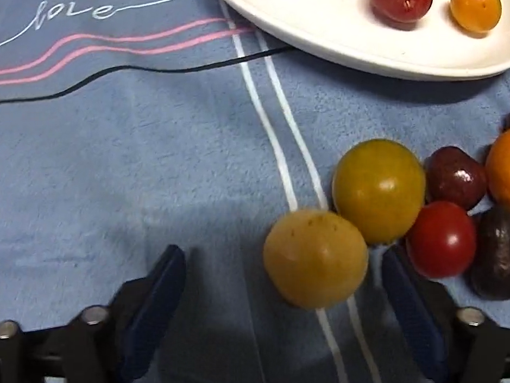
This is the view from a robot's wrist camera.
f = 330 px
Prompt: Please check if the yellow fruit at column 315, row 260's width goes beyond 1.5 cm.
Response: Yep.

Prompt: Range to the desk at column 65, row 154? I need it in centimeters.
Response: 14.2

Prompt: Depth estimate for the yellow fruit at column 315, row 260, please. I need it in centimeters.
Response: 10.3

